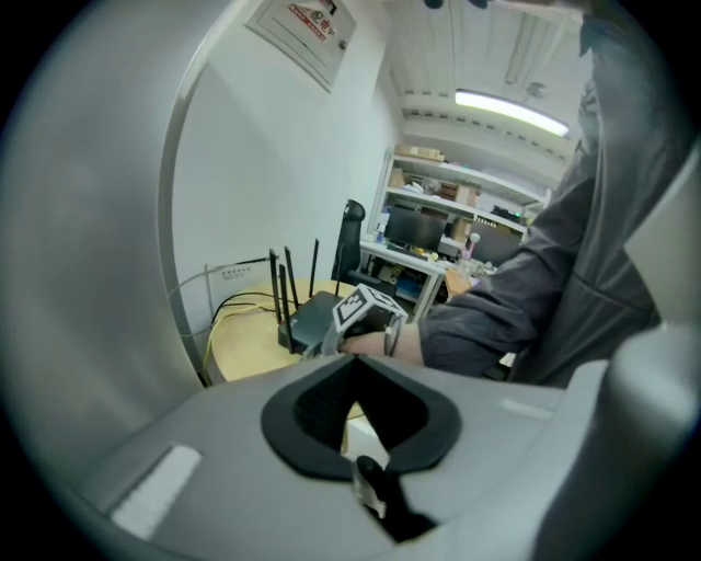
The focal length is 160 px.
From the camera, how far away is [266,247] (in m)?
0.62

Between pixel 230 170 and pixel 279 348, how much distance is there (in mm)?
533

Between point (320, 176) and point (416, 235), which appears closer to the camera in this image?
point (320, 176)

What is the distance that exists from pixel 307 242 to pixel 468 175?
187.5cm

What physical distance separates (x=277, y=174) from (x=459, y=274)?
1.45m

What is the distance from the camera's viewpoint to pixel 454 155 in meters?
1.81

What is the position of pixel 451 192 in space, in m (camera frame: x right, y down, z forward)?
(1.366, -1.188, 1.903)

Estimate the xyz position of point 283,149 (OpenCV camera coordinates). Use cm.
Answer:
(-26.0, -49.4, 50.8)

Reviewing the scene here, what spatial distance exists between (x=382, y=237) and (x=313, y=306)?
1.51m

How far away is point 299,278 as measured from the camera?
27.86 inches

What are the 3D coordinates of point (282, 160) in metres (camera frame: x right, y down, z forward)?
(-0.266, -0.456, 0.527)

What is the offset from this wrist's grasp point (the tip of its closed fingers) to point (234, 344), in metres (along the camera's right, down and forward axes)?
(-0.275, 0.097, 0.209)

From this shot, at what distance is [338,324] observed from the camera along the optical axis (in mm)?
215

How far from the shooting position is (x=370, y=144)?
117.1cm

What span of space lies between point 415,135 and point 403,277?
2.13m

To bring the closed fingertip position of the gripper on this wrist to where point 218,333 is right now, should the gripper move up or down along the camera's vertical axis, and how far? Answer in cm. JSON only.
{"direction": "down", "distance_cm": 7.9}

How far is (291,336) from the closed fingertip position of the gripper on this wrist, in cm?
24.7

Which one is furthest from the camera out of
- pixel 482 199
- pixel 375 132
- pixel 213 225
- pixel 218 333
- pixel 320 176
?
pixel 482 199

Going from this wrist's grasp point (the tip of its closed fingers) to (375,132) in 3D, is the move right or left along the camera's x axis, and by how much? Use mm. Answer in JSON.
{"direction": "right", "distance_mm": 197}

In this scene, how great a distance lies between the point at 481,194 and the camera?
177.7 centimetres

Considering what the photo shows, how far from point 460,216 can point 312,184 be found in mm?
1900

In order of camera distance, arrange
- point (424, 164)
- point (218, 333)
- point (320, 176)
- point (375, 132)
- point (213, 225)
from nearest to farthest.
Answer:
point (218, 333)
point (213, 225)
point (320, 176)
point (375, 132)
point (424, 164)

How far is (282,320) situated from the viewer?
38.3 centimetres

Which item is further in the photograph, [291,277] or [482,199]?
[482,199]

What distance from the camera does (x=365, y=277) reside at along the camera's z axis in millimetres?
1093

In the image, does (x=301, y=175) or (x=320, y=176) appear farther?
(x=320, y=176)

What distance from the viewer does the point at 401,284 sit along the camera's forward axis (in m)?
2.36
